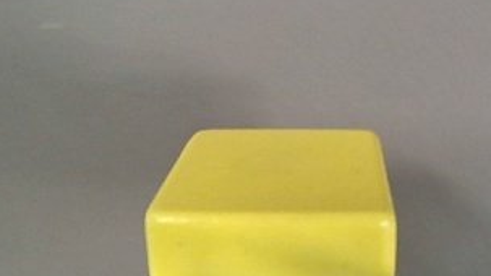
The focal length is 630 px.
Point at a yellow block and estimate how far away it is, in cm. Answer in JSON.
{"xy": [269, 221], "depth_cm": 12.2}
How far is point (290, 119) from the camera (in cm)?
23.3
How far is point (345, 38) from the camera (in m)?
0.23
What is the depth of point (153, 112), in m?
0.23
